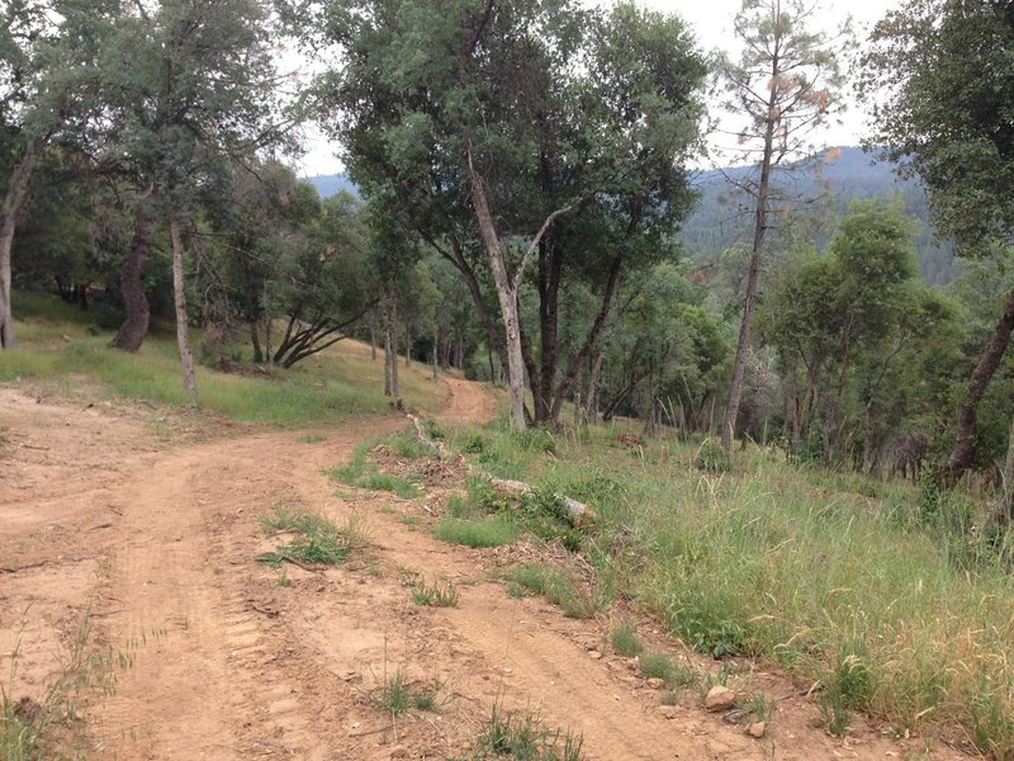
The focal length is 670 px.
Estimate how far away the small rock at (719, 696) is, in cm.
347.7
